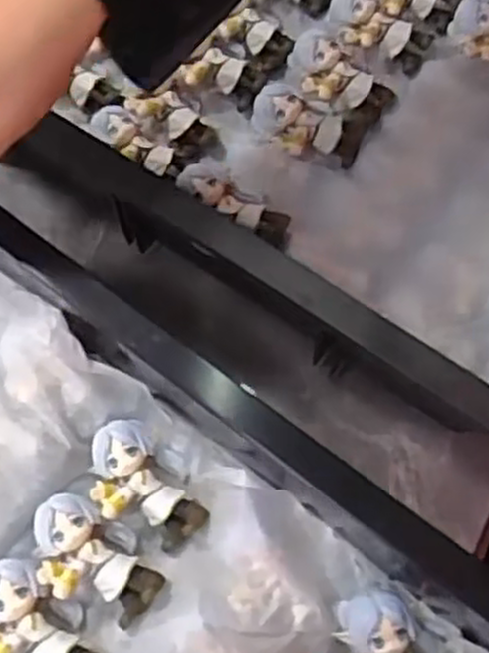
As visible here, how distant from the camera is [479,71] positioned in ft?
1.45

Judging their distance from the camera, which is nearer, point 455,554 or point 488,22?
point 455,554

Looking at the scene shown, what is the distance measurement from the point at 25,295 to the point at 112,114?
11.7 centimetres

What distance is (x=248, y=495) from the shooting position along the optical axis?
33.2cm

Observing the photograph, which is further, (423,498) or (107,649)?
(423,498)

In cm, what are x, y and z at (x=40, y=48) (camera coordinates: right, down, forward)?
(-7.3, -10.0, 26.9)

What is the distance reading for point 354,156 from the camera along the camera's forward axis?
42.7cm

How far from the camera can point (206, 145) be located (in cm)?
43.3

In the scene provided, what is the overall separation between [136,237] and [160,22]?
6.29 inches

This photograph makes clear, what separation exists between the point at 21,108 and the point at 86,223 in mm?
176

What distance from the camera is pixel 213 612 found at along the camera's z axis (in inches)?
12.71

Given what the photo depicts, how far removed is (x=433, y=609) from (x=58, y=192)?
311mm

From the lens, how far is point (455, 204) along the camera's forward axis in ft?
1.35

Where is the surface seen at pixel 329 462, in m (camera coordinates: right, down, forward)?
(0.034, 0.055, 0.314)

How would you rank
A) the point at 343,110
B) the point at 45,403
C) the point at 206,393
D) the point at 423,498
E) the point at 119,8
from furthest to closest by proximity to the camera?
the point at 343,110 → the point at 423,498 → the point at 45,403 → the point at 206,393 → the point at 119,8

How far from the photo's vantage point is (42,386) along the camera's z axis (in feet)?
1.17

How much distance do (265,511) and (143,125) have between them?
0.22 m

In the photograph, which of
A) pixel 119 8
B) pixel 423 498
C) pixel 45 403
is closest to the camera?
pixel 119 8

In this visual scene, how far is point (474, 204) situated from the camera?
16.07 inches

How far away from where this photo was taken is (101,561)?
331 mm

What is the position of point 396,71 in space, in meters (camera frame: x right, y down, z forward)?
(0.090, -0.151, 0.447)

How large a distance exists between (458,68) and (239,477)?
0.894 ft

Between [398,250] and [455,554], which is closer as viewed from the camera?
[455,554]
